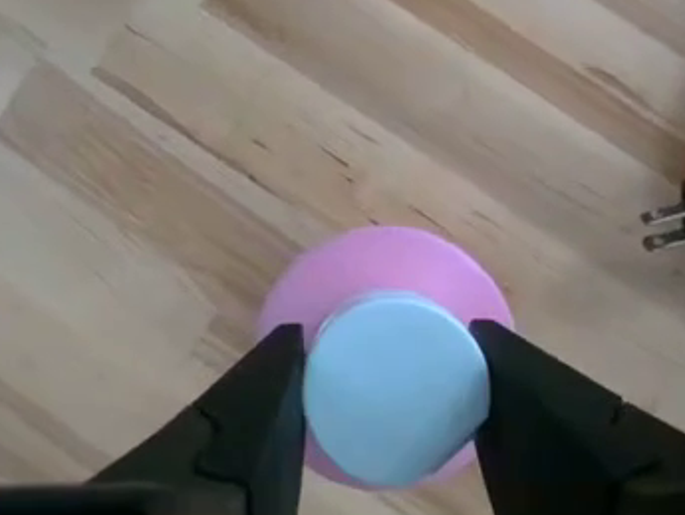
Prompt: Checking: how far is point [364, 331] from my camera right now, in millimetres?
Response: I'd estimate 92 millimetres.

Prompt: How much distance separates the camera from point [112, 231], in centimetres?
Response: Around 25.7 centimetres.

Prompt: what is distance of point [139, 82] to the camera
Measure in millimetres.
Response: I'd estimate 257 millimetres.

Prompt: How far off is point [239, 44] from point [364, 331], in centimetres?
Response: About 19.6 centimetres apart.

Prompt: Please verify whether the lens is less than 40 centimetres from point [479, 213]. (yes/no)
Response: Yes

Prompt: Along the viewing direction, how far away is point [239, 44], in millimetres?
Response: Looks like 256 millimetres.

